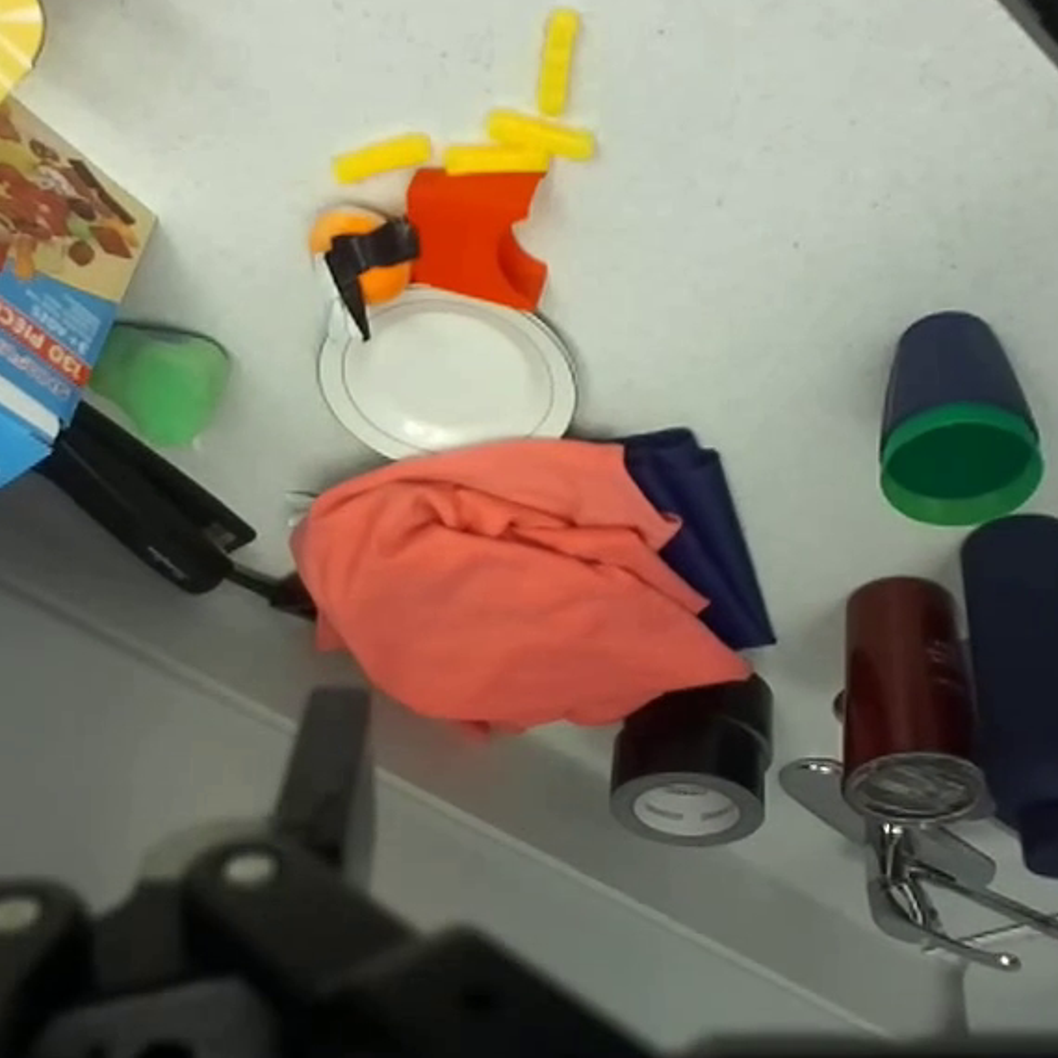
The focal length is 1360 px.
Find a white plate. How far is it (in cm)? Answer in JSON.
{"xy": [455, 379], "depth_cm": 80.0}
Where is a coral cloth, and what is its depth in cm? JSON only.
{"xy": [498, 593], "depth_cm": 89.4}
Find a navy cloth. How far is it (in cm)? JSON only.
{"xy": [670, 466], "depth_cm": 83.6}
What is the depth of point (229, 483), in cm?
93.0
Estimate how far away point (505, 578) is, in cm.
88.5
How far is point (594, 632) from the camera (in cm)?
92.5
